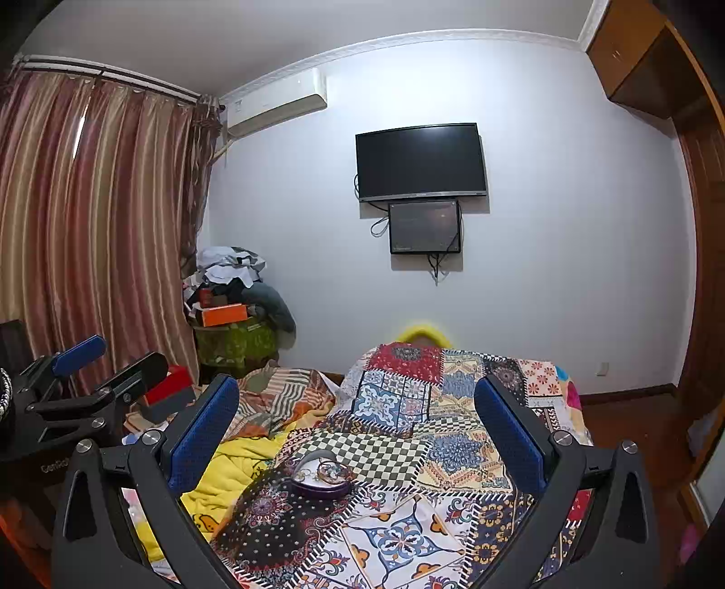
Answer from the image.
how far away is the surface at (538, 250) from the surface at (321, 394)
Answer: 1.34 m
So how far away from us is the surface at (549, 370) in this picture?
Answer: 0.74 m
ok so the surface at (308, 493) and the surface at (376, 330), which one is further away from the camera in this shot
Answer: The surface at (376, 330)
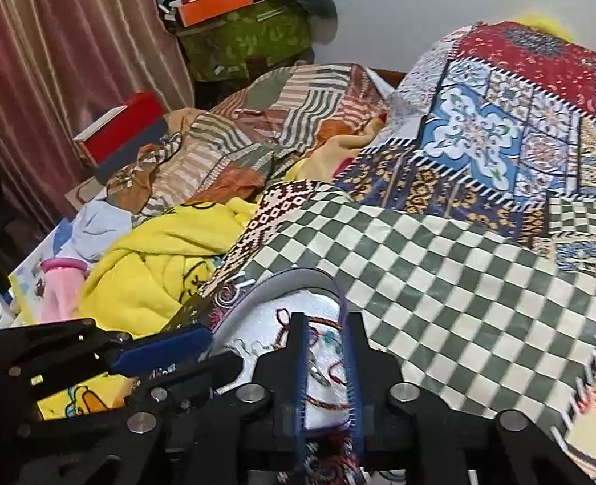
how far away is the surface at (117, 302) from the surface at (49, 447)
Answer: 0.29 m
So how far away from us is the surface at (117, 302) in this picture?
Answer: 0.35 m
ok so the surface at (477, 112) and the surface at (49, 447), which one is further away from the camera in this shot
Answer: The surface at (477, 112)
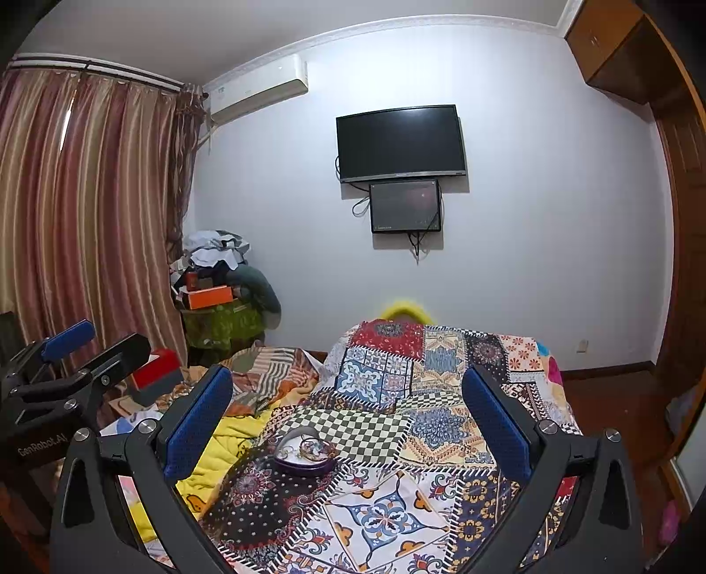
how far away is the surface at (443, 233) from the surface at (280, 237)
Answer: 1.04 m
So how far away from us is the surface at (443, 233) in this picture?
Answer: 1.44 m
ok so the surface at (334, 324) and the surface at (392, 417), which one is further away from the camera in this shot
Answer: The surface at (334, 324)
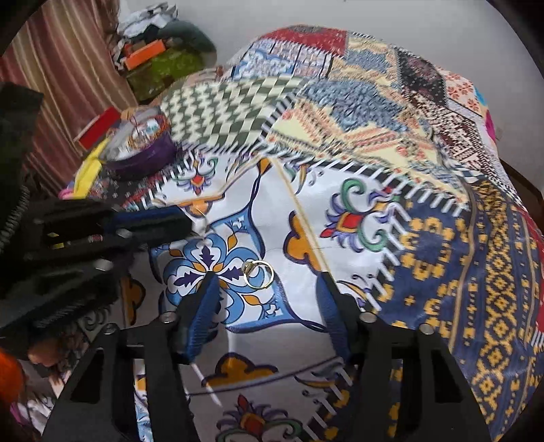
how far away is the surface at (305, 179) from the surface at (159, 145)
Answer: 0.15 m
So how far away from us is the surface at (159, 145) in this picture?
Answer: 0.18 m
